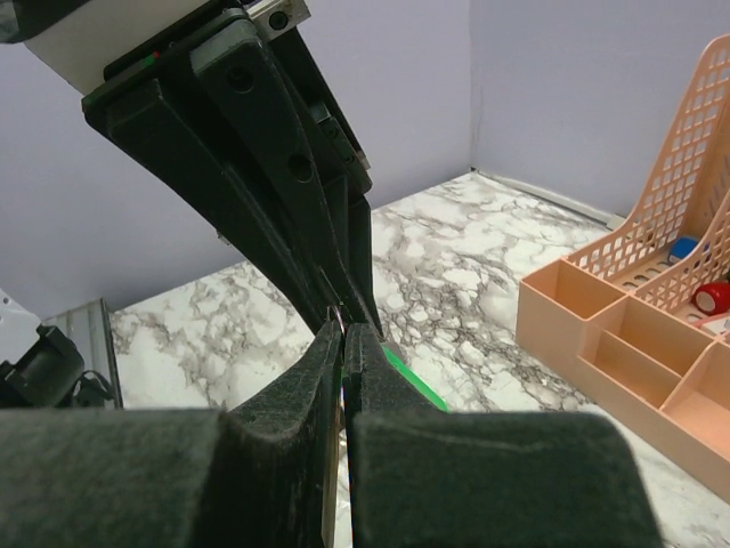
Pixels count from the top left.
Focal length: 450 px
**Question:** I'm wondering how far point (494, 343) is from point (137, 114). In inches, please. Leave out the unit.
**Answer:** 18.3

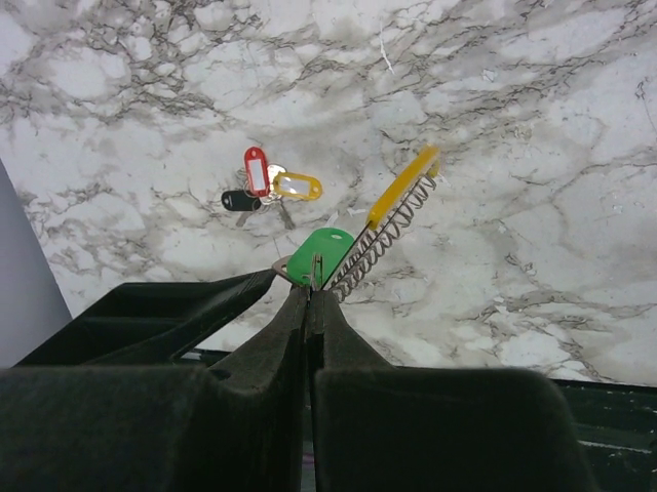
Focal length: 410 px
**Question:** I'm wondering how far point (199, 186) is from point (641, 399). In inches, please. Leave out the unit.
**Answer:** 18.5

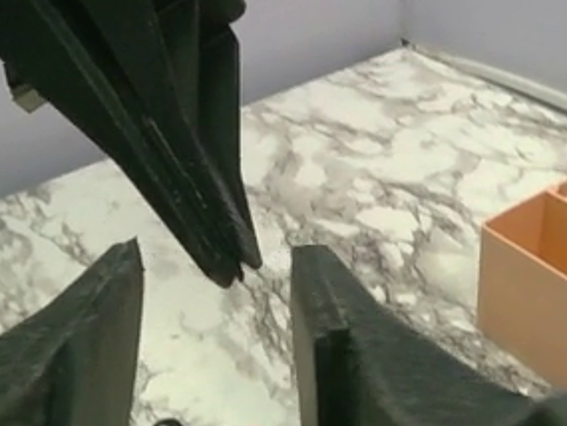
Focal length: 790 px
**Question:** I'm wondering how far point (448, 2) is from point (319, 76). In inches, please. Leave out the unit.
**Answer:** 6.9

